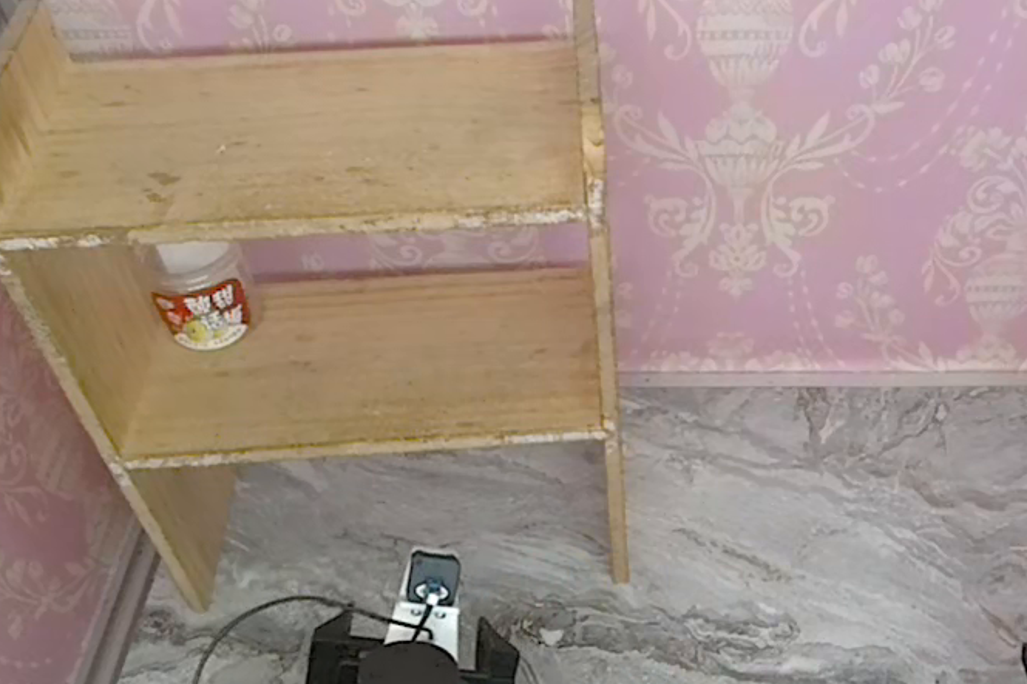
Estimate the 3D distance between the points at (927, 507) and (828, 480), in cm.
10.0
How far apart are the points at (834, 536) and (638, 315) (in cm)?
31.7
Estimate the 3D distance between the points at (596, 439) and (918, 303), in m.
0.45
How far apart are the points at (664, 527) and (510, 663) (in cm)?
33.5
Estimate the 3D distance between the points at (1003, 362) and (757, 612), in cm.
43.9
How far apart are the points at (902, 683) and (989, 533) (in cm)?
19.8
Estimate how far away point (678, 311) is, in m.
1.21
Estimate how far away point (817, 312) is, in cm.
120.9
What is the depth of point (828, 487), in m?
1.15
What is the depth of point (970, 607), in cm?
105.3
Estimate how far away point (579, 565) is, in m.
1.08
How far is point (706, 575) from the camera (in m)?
1.07
